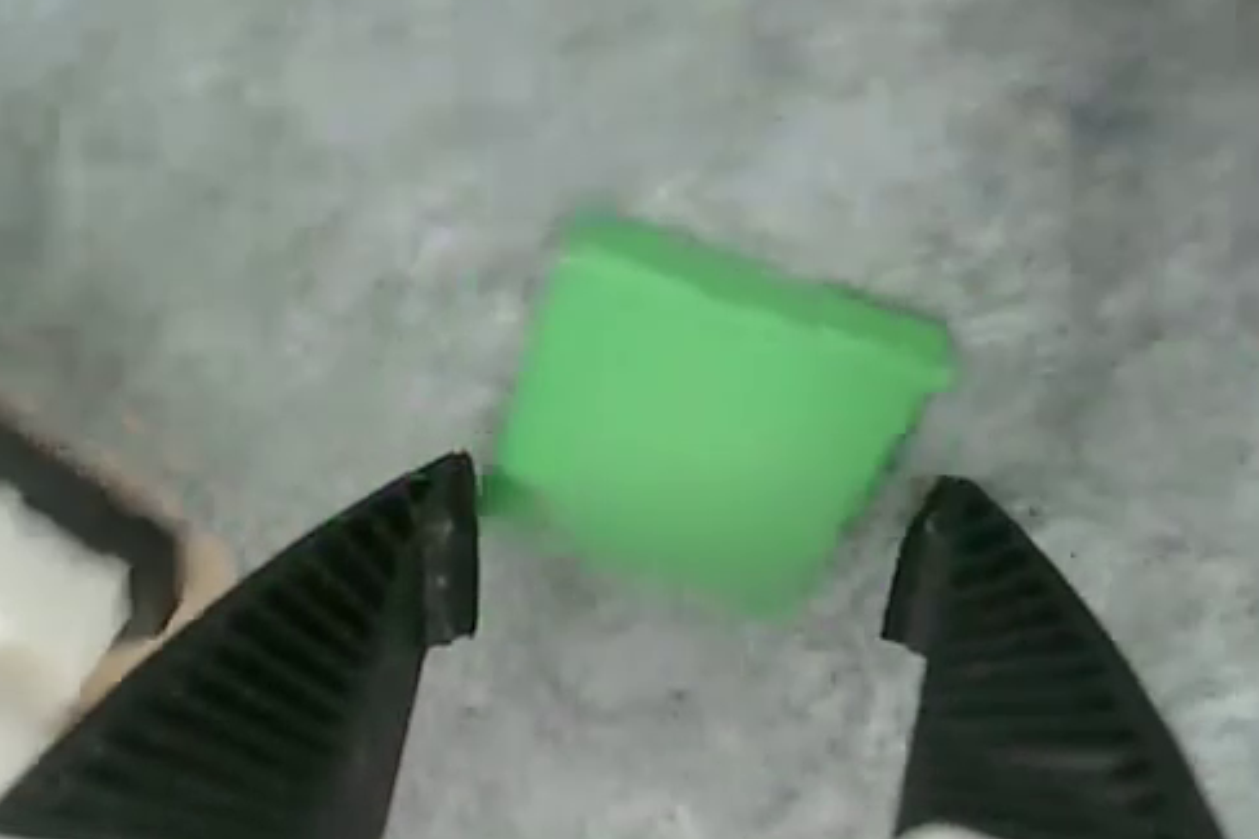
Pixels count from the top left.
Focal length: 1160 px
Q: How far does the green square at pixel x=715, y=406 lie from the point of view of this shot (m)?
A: about 0.119 m
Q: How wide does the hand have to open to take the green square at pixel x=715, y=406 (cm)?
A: about 3.8 cm
